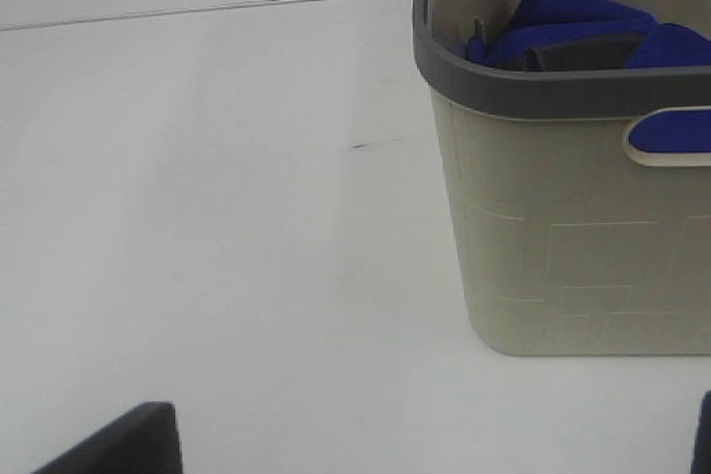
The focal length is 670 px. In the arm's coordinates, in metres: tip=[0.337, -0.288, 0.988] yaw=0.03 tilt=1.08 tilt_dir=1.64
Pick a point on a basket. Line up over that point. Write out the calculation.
Basket: pixel (634, 239)
Going straight down, the gripper lands: below the image
Offset right in the image ≈ 0.089 m
Offset up in the image ≈ 0.154 m
Image right, in the arm's axes = (cos(yaw), sin(yaw)) = (cos(0.03), sin(0.03)) = (1.000, 0.030)
Image up, in the arm's axes = (-sin(yaw), cos(yaw)) = (-0.030, 1.000)
Move = offset right × image right + offset up × image up = 0.089 × (1.000, 0.030) + 0.154 × (-0.030, 1.000) = (0.084, 0.157) m
Target = tip + move = (0.337, -0.288) + (0.084, 0.157) = (0.421, -0.131) m
Length of the move = √(0.084² + 0.157²) = 0.178 m
Lined up already (within 0.02 m)? 0.178 ≥ 0.02, so no
